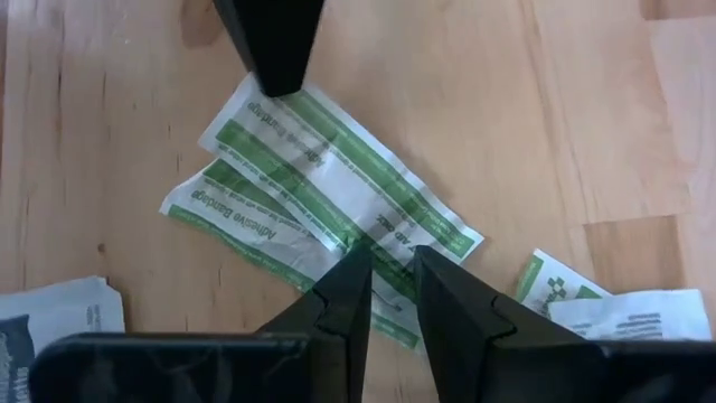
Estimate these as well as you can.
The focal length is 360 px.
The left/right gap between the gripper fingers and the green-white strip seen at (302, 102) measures 28mm to the left.
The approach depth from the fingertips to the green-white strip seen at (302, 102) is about 19mm.
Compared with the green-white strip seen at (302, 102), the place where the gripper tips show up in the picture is lower.
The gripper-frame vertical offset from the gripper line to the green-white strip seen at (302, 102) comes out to 47mm up.
